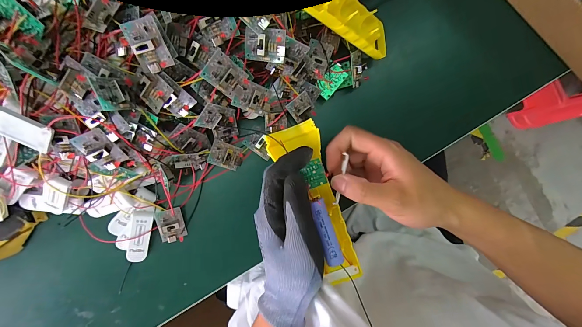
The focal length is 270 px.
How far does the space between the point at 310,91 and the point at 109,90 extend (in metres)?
0.180

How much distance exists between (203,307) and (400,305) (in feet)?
1.800

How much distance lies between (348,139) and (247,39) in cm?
12.5

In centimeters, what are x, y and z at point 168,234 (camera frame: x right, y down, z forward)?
(-13.4, 7.8, 29.9)

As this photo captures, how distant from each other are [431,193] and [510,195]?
120.3cm

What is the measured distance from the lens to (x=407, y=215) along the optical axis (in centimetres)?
23.4

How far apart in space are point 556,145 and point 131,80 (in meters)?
1.508

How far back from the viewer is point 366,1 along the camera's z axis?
0.363m

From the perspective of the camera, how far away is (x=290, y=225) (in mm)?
231

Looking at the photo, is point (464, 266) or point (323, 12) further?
point (464, 266)

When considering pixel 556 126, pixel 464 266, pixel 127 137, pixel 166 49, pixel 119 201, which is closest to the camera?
pixel 166 49

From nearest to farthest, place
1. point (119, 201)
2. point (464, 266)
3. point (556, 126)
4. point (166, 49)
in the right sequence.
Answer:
point (166, 49)
point (119, 201)
point (464, 266)
point (556, 126)

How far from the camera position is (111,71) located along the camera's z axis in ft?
0.711

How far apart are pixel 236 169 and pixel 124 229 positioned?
13.3 cm

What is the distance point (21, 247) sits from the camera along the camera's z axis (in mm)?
292

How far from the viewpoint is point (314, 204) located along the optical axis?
10.07 inches

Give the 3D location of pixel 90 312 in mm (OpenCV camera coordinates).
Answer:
(-221, 165, 302)

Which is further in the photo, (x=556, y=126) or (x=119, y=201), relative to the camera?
(x=556, y=126)

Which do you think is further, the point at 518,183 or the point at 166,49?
the point at 518,183

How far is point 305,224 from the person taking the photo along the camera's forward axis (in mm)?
229

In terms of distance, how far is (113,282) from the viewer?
29.9 centimetres

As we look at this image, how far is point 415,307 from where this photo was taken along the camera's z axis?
27.3 centimetres

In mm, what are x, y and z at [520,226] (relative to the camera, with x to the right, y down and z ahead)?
(207, 57, 246)
